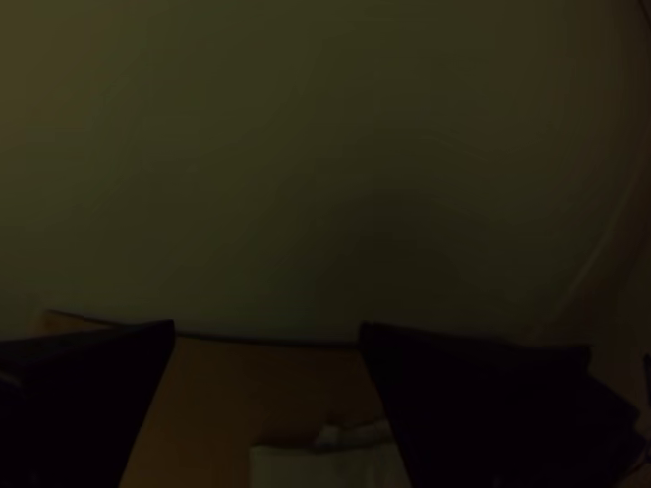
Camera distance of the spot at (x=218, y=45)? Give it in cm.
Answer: 27.6cm
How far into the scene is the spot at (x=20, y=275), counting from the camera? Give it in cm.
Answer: 34.0cm
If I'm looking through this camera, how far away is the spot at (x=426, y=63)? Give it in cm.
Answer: 34.8cm
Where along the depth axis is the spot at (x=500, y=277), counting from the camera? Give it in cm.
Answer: 68.2cm
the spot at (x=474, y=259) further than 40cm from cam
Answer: Yep
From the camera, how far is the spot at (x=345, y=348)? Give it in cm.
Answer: 61.8cm
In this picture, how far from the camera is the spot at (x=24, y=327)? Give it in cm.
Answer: 39.5cm
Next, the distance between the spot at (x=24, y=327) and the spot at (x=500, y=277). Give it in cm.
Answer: 107.7cm
